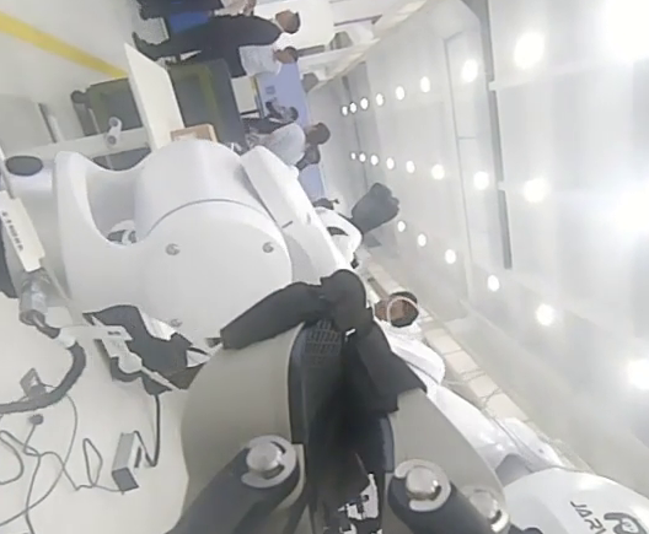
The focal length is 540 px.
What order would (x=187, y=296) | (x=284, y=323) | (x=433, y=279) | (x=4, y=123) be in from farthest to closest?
1. (x=433, y=279)
2. (x=4, y=123)
3. (x=187, y=296)
4. (x=284, y=323)

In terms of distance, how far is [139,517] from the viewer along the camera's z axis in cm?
242.4

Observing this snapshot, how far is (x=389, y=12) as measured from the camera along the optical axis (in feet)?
24.141

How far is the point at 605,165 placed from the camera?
5.272 meters

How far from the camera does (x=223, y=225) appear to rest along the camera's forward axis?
269mm

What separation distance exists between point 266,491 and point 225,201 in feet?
0.676

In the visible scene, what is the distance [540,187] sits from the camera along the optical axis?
20.201 feet

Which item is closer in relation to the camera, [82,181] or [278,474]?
[278,474]

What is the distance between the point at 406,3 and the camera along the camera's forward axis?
23.498 ft

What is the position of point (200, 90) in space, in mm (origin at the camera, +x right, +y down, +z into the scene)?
(-674, -948, 3303)

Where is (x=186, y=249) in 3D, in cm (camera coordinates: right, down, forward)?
(-6.4, -0.5, 26.7)

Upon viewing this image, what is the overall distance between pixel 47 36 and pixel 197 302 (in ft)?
11.494

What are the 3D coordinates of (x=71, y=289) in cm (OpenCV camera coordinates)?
(-11.8, 1.4, 26.7)

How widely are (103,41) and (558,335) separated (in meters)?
5.257

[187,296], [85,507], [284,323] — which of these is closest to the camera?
[284,323]

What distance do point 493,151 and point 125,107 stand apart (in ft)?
15.322

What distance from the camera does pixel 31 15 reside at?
311.4cm

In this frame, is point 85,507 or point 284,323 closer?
point 284,323

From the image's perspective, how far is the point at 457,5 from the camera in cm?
701.7

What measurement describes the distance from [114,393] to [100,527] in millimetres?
678

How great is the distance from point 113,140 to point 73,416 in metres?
1.088

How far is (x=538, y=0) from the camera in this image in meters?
5.905
